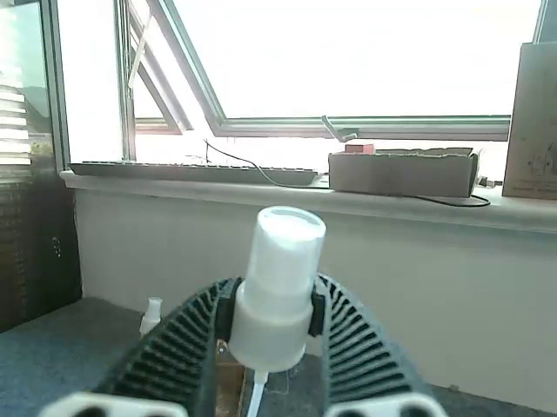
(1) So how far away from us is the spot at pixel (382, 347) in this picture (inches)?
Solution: 3.7 inches
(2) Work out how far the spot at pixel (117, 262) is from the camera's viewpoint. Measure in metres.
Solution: 0.780 metres
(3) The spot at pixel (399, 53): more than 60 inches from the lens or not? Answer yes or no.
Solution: No
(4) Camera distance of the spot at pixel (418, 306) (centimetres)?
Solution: 53.8 centimetres
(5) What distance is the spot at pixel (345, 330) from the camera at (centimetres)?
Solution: 10.1 centimetres
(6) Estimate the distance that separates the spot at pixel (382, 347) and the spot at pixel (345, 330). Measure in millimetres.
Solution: 11 millimetres
